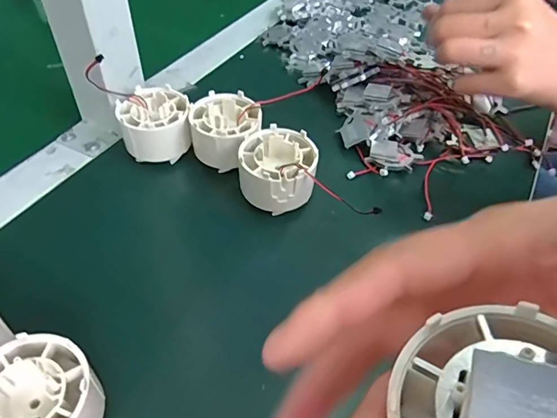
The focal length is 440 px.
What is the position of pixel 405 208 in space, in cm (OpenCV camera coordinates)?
(9.2, -0.1, 31.6)

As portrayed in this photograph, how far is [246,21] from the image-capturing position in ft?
1.661

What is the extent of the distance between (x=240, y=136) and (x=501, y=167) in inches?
8.06

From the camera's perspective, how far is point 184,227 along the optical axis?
0.304 m

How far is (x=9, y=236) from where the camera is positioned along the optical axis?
0.919 ft

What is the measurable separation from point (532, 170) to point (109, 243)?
0.318 m

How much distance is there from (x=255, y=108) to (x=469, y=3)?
0.513 ft

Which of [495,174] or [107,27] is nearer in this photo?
[107,27]

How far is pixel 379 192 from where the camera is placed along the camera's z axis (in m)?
0.325

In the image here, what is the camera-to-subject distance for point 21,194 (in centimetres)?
30.8

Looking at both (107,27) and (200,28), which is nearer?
(107,27)

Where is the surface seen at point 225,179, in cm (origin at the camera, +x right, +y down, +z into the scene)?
(-3.9, -2.2, 32.4)

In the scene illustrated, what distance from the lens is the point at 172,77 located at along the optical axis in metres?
0.416

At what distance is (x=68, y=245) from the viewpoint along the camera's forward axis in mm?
284

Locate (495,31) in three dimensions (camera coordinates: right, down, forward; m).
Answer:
(0.135, -0.111, 0.275)

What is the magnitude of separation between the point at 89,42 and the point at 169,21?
1054mm

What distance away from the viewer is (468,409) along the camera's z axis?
0.290ft

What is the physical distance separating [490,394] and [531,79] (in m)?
0.257

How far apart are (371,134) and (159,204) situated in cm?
17.1

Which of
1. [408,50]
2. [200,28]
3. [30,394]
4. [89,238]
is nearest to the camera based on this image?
[30,394]

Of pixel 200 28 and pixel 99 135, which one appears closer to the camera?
pixel 99 135

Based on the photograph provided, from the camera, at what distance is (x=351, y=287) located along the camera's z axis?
0.119 meters

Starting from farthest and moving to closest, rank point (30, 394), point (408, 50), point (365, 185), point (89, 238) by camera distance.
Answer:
point (408, 50), point (365, 185), point (89, 238), point (30, 394)
